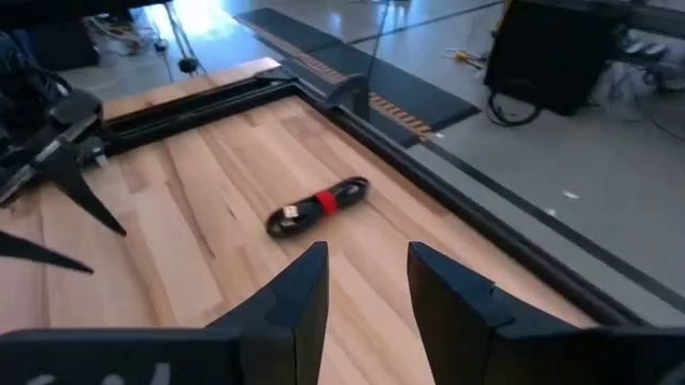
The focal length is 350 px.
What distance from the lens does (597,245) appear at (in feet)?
4.569

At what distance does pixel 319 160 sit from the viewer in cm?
47.2

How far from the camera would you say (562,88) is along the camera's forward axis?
6.812 feet

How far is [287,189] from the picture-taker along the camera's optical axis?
0.430 metres

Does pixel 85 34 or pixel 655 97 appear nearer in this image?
pixel 655 97

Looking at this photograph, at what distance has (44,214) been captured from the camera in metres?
0.403

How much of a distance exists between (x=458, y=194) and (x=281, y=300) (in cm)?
36.7

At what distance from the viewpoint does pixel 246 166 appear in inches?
18.32

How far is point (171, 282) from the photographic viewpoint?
33.4 centimetres

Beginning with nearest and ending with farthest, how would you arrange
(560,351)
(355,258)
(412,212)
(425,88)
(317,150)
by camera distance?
(560,351) → (355,258) → (412,212) → (317,150) → (425,88)

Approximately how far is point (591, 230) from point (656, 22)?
4.316 ft

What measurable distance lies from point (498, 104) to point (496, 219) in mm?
2113

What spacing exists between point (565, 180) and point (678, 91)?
56.04 inches

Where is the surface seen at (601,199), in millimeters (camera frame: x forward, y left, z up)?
(1586, -1182, -32)

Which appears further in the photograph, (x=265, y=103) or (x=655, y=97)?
(x=655, y=97)

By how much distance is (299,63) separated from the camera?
2761 mm

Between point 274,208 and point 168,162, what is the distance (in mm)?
181

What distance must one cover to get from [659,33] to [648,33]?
13.2cm

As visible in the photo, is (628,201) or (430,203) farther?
(628,201)

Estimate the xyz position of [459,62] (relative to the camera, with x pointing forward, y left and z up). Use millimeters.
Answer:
(2728, -915, 1012)

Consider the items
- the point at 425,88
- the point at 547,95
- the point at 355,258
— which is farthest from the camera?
the point at 425,88

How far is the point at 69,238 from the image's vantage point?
37.6 cm

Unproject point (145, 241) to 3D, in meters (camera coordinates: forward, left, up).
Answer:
(0.372, 0.211, -0.053)
